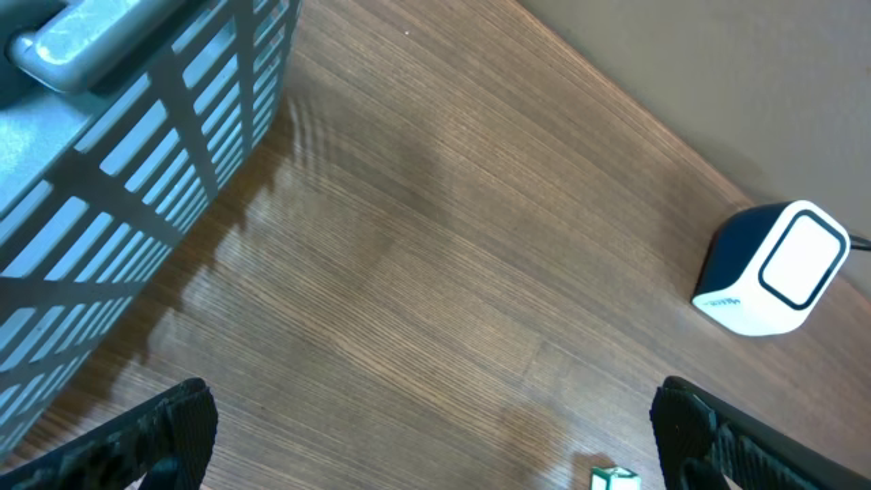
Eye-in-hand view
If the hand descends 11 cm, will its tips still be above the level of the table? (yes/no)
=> Yes.
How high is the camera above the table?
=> ~36.0 cm.
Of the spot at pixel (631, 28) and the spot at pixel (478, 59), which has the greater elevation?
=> The spot at pixel (631, 28).
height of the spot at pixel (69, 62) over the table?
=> ~28.3 cm.
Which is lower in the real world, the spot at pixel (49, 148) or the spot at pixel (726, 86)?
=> The spot at pixel (726, 86).
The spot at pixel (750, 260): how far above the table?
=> ~6.5 cm.
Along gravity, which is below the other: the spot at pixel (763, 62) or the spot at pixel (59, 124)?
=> The spot at pixel (763, 62).
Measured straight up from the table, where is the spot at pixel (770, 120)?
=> ~7.9 cm.
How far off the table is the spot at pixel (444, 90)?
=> ~0.0 cm.
